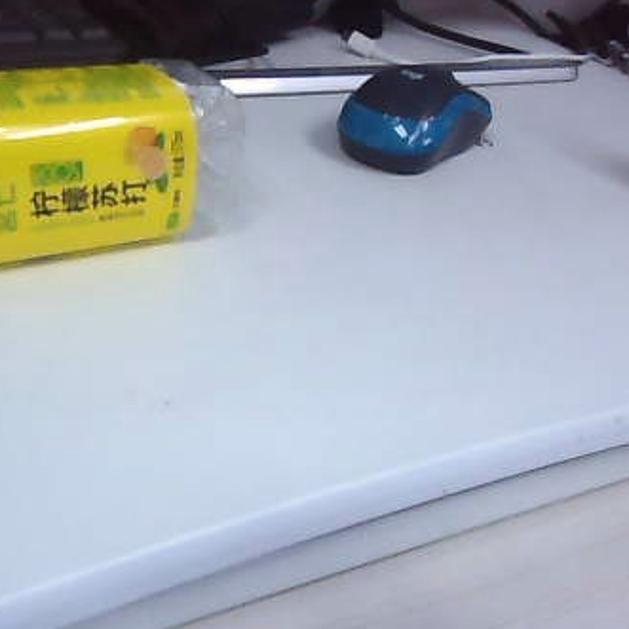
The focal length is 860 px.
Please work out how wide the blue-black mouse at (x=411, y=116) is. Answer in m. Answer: About 0.051 m.
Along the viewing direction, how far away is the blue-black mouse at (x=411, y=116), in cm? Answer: About 40.7 cm.
